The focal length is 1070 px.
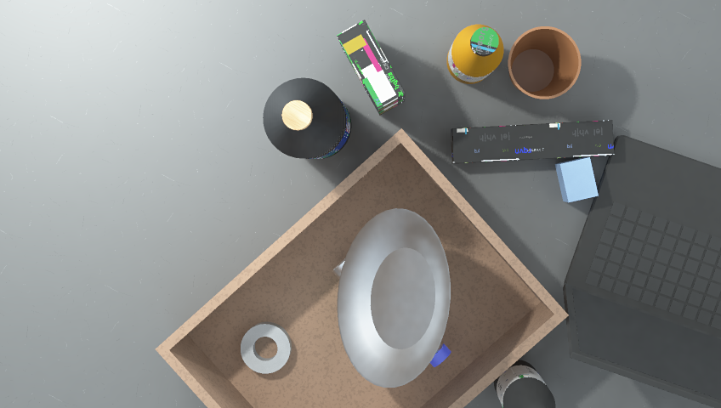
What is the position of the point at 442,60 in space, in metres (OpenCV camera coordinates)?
(0.107, -0.186, 1.391)

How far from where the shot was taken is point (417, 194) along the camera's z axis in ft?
4.58

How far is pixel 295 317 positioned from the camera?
1407 mm

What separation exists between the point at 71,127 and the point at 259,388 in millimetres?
424

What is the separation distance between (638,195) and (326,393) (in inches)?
18.94

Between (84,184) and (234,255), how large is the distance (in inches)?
8.60

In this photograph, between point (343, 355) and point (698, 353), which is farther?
point (343, 355)

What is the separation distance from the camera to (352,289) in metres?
1.33

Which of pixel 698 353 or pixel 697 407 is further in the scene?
pixel 697 407

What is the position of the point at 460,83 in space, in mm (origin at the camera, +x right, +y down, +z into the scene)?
(130, -156, 1391)

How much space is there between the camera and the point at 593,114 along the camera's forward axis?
138.8 cm

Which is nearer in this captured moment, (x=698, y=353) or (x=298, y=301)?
(x=698, y=353)

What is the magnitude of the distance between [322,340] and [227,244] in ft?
0.58

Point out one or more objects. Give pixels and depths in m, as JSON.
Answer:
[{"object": "block", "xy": [576, 179], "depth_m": 1.349}, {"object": "box", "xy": [371, 67], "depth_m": 1.230}, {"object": "bottle", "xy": [474, 53], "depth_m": 1.184}]

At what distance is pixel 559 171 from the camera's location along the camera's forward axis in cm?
136.3

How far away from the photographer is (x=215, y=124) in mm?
1403

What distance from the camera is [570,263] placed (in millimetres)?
1393

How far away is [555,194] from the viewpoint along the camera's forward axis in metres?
1.39
